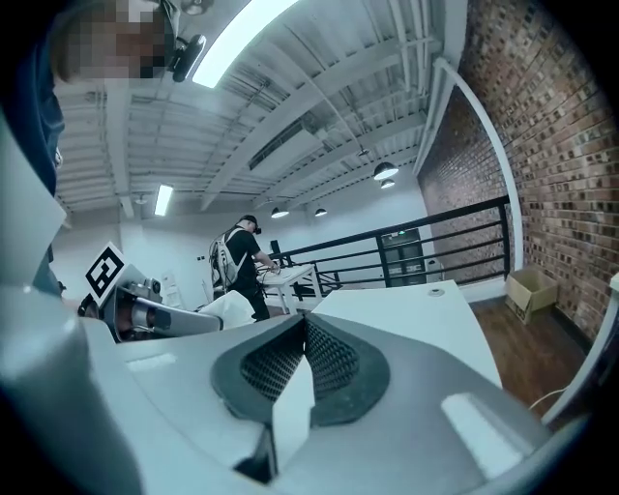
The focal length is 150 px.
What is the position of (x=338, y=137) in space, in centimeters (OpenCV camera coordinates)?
(62.6, -218.4, 260.9)

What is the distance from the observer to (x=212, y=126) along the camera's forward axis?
1.483 metres

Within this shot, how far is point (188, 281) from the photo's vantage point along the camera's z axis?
3.100m

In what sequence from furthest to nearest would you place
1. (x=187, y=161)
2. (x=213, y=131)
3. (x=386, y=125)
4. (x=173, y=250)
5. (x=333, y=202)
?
(x=333, y=202) → (x=173, y=250) → (x=386, y=125) → (x=187, y=161) → (x=213, y=131)

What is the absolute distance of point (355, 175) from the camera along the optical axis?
176.80 inches

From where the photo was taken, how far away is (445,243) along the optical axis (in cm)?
315.3

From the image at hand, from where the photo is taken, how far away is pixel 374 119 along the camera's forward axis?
6.979 ft

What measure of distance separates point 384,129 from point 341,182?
250.0 centimetres

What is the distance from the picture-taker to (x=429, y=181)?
10.662 ft

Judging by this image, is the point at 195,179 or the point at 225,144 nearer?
the point at 225,144

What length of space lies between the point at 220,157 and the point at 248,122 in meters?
0.927

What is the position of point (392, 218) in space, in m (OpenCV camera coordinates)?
(3.200, -0.973, 5.126)

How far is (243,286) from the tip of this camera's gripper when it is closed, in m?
1.281

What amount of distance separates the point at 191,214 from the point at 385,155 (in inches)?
229.90

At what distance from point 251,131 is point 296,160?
3.359 ft

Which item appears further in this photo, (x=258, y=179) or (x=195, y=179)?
(x=258, y=179)

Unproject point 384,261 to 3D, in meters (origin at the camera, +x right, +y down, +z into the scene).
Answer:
(0.832, 0.200, 1.495)

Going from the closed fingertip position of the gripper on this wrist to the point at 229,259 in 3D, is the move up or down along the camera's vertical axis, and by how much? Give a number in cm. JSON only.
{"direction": "down", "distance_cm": 8.8}

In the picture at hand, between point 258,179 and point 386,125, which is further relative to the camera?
point 258,179

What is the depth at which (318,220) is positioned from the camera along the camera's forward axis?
6.390m

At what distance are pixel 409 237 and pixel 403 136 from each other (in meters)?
3.536

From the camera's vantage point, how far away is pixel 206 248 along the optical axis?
11.799 ft

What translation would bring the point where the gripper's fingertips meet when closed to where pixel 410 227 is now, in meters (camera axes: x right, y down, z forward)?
(1.023, -0.209, 1.178)

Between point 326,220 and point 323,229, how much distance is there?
0.401 metres

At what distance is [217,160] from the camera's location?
2.243 metres

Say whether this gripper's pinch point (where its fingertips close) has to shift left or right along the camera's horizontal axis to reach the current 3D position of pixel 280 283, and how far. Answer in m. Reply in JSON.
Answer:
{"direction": "left", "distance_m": 0.254}

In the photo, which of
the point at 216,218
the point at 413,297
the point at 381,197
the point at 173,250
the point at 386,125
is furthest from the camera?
the point at 381,197
